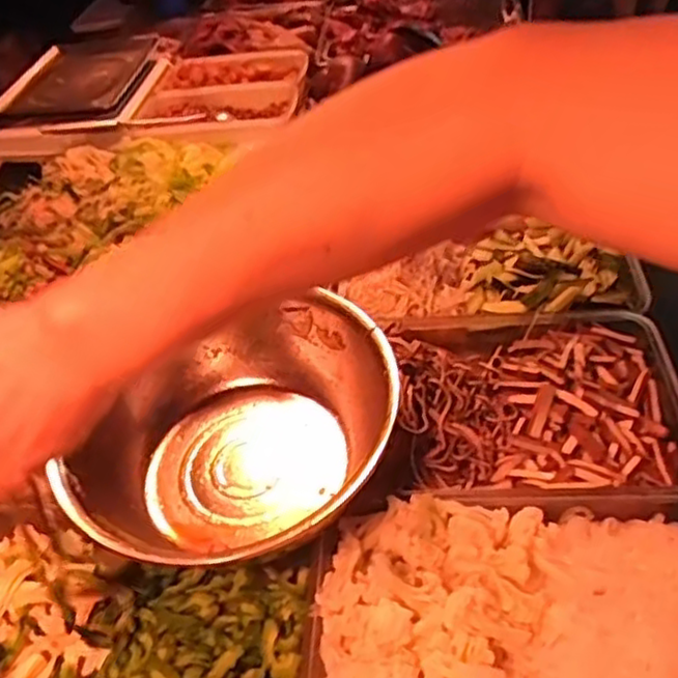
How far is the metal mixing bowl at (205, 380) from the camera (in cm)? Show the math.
Opposite edges: (68, 519), (391, 346)
Actual span ≈ 31.5 cm
Span in the image = √((391 - 68)² + (519 - 346)²) = 366 px
Focal length ≈ 730 px
Distance from the camera = focal length · actual span / span in the image = 730 · 31.5 / 366 = 62.8 cm
